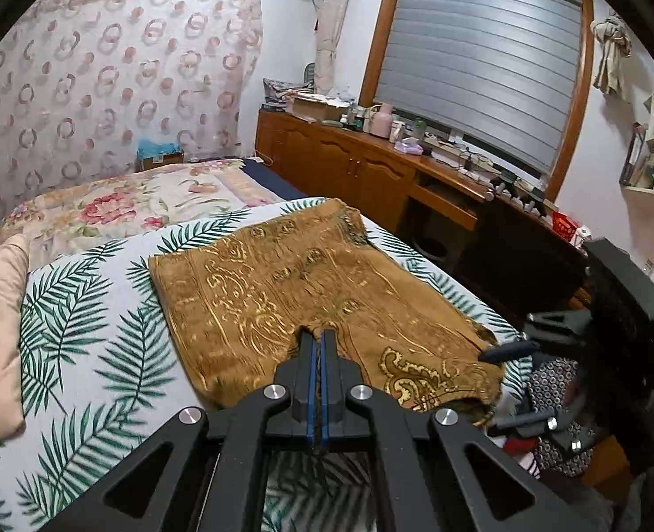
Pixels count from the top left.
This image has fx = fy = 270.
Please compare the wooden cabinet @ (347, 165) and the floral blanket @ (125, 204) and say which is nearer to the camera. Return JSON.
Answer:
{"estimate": "floral blanket"}
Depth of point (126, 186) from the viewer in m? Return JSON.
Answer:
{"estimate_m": 0.97}
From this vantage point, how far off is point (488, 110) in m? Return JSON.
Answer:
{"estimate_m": 1.32}
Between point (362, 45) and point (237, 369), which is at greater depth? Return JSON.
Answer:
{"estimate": "point (362, 45)"}
